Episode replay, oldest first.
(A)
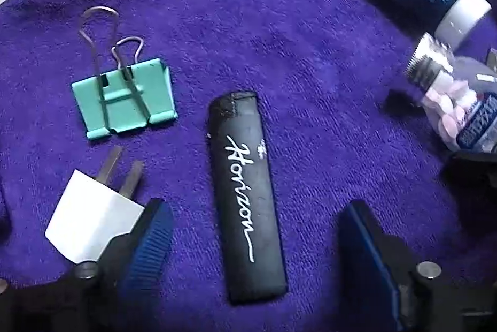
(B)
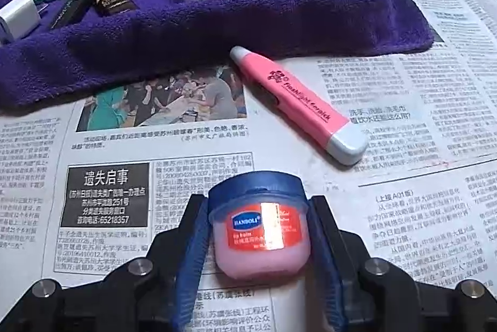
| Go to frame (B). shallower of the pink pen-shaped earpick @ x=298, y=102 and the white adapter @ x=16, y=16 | The pink pen-shaped earpick. |
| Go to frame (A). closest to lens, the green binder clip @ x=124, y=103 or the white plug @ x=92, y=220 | The white plug. |
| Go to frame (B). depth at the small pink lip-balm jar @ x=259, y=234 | 0.10 metres. |
